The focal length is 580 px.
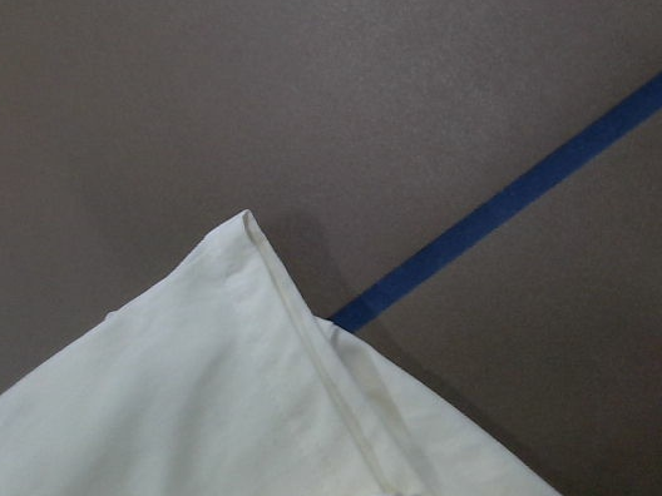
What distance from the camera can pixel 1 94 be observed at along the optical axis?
27.3 cm

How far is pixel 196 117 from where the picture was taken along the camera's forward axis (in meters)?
0.239

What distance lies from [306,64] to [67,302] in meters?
0.138

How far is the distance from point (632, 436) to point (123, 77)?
239mm

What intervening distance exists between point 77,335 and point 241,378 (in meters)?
0.077

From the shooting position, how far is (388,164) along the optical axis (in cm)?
20.9

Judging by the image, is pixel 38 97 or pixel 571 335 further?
pixel 38 97

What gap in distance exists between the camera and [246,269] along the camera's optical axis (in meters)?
0.215

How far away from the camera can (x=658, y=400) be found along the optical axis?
17.4 cm

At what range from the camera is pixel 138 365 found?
22.0 cm

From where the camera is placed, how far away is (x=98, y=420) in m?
0.223

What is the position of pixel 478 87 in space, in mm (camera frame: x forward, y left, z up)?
(208, -53, 58)

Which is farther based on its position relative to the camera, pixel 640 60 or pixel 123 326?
pixel 123 326

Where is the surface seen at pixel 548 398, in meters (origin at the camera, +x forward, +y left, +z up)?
(0.183, -0.069, -0.048)

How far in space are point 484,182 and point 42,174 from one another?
7.47 inches

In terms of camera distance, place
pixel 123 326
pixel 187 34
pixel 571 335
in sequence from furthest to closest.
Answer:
pixel 187 34 → pixel 123 326 → pixel 571 335

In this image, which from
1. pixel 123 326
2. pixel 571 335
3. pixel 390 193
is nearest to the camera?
pixel 571 335

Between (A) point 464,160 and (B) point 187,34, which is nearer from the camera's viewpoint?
(A) point 464,160

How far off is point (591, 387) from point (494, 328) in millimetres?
34

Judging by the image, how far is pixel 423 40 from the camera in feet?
0.713

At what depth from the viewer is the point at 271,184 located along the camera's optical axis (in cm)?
22.2

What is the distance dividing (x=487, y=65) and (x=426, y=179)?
0.157 ft

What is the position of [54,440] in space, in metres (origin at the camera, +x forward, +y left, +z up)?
(0.226, 0.107, -0.074)
